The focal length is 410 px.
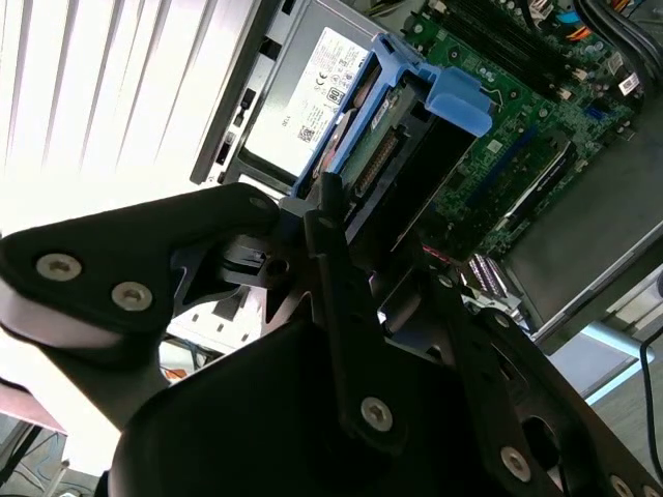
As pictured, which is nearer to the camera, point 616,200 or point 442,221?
point 616,200

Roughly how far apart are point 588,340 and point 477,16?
450 mm

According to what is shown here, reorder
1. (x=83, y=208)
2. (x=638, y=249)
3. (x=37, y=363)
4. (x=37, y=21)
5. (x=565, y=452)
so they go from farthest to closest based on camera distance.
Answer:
(x=83, y=208)
(x=37, y=21)
(x=638, y=249)
(x=565, y=452)
(x=37, y=363)

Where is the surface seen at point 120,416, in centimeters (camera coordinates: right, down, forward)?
(-3.3, 2.6, 6.3)

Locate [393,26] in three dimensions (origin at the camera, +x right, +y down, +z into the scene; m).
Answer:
(0.060, -0.211, 0.391)

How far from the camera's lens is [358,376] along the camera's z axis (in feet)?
0.233

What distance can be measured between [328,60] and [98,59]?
293 millimetres

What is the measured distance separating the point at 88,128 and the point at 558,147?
49.5 centimetres

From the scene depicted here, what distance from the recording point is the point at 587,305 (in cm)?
35.4

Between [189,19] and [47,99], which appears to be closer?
[189,19]

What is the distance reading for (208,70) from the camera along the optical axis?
1.392 feet

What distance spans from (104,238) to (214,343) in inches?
23.29

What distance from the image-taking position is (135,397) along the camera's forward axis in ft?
0.217

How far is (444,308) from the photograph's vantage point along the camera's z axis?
10.7cm

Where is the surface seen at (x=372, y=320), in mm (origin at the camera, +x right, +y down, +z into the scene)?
(9, 16, 86)

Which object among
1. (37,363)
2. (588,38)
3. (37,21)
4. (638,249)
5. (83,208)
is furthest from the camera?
(83,208)

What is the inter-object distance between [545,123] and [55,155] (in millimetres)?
552

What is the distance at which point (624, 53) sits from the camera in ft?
1.061

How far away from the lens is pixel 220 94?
0.905 ft

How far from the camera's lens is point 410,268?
0.422 feet

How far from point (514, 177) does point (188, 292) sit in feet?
1.287

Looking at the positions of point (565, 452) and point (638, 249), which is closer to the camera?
point (565, 452)

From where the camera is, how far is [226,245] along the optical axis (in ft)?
0.343
